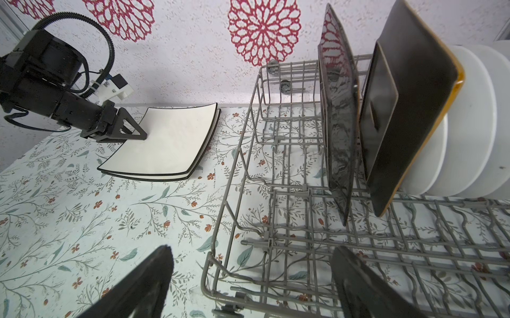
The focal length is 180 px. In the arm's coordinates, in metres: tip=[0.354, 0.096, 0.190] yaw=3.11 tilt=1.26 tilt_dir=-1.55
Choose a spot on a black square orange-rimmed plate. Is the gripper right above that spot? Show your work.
Black square orange-rimmed plate: pixel (417, 72)
Spot straight below the gripper: (275, 303)
Offset right in the picture ≈ 0.148 m
Offset up in the picture ≈ 0.121 m
Picture right, in the arm's axes = (cos(yaw), sin(yaw)) = (cos(3.11), sin(3.11)) = (-1.000, 0.032)
Picture up, in the arm's axes = (-sin(yaw), cos(yaw)) = (-0.032, -1.000)
Move = offset right · picture right + offset up · picture up = 0.148 · (-1.000, 0.032) + 0.121 · (-0.032, -1.000) = (-0.152, -0.116) m
New position = tip + move = (0.354, 0.096) + (-0.152, -0.116) = (0.202, -0.020) m
Distance to move = √((-0.152)² + (-0.116)²) = 0.191 m
Lined up (within 0.02 m)? 0.191 ≥ 0.02, so no
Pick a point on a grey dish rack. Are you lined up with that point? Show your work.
Grey dish rack: pixel (436, 246)
Spot straight below the gripper: (275, 303)
Offset right in the picture ≈ 0.212 m
Offset up in the picture ≈ 0.049 m
Picture right, in the arm's axes = (cos(yaw), sin(yaw)) = (cos(3.11), sin(3.11)) = (-1.000, 0.032)
Picture up, in the arm's axes = (-sin(yaw), cos(yaw)) = (-0.032, -1.000)
Move = offset right · picture right + offset up · picture up = 0.212 · (-1.000, 0.032) + 0.049 · (-0.032, -1.000) = (-0.214, -0.042) m
New position = tip + move = (0.354, 0.096) + (-0.214, -0.042) = (0.140, 0.054) m
Distance to move = √((-0.214)² + (-0.042)²) = 0.218 m
Lined up (within 0.02 m)? 0.218 ≥ 0.02, so no
